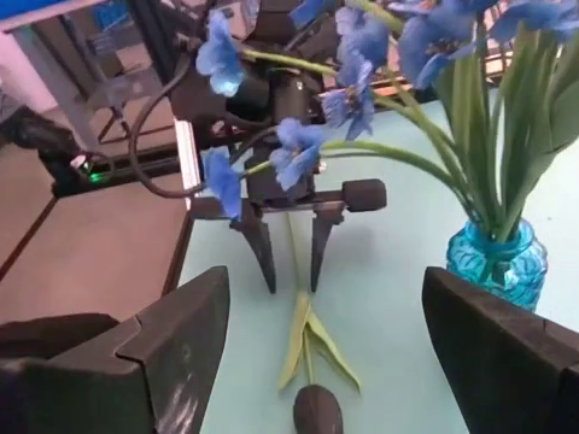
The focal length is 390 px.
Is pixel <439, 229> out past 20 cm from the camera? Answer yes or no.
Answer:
Yes.
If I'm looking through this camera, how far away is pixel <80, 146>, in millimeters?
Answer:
660
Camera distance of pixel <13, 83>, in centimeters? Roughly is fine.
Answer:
330
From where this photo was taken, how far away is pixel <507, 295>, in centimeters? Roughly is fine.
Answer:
22
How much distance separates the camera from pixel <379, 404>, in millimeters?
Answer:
286
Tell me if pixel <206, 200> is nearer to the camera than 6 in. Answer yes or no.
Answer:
No.
